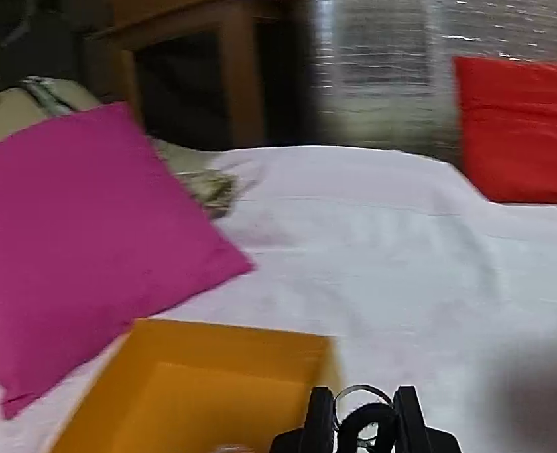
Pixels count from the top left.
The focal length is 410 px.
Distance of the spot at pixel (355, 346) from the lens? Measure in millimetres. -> 380 millimetres
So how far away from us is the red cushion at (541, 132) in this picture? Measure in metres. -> 0.747 metres
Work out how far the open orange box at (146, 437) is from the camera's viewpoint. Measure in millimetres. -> 317 millimetres
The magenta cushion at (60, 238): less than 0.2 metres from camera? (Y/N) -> N
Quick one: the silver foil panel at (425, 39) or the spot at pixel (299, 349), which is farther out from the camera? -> the silver foil panel at (425, 39)
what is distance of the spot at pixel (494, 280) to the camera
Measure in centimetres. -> 43.7 centimetres
